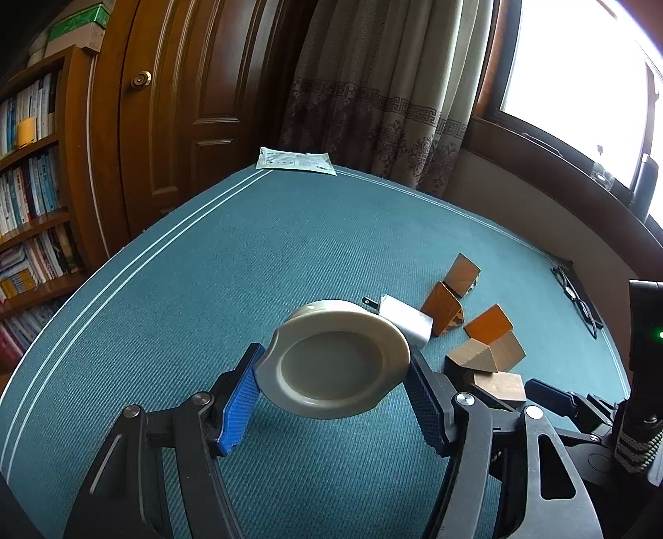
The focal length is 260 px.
(1) which one is more distant point column 488, row 155 or point column 216, row 390
Solution: Point column 488, row 155.
(2) How far would I have to move to get from point column 271, row 370 to point column 486, row 138 in a straight line?
Solution: 77.4cm.
(3) From where the camera is, is point column 271, row 370 the more distant one compared to point column 394, row 197?
Solution: No.
(4) quick q: point column 486, row 138 under 100cm from the cam?
Solution: Yes.
(5) What distance separates point column 266, row 307 from the camera?
Solution: 19.1cm.
(6) From where this photo was taken, how far away is point column 130, row 355?
Solution: 12.8cm.
(7) Between point column 394, row 197 and point column 216, row 390, what's the distance?
Solution: 41.1cm.
